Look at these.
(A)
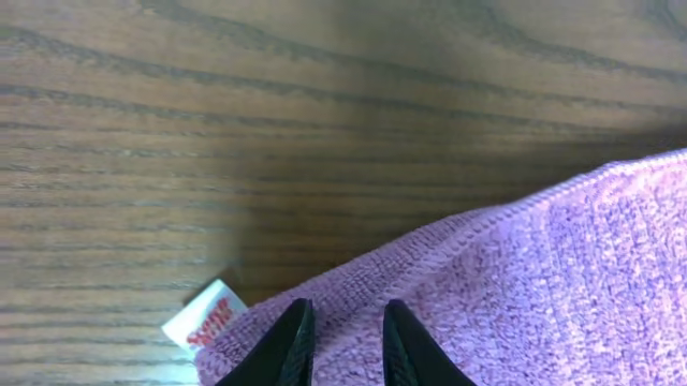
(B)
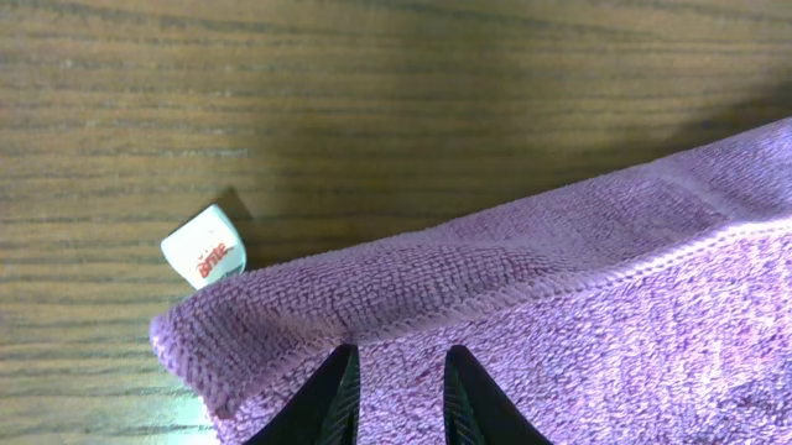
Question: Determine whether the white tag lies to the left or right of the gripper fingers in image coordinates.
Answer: Left.

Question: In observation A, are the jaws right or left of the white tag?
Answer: Right.

